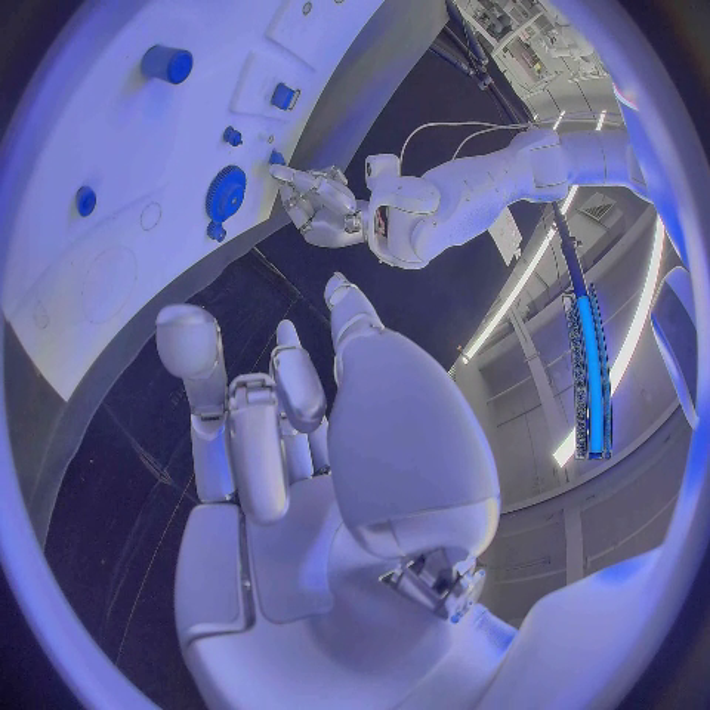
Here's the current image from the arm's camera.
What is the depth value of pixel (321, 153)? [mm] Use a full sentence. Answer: Pixel (321, 153) lies at roughly 357 mm from the camera.
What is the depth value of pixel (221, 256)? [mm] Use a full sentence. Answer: Pixel (221, 256) lies at roughly 274 mm from the camera.
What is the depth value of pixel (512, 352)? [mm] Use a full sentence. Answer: Pixel (512, 352) lies at roughly 2172 mm from the camera.
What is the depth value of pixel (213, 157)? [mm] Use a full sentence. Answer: Pixel (213, 157) lies at roughly 137 mm from the camera.
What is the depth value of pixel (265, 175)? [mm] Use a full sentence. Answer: Pixel (265, 175) lies at roughly 244 mm from the camera.
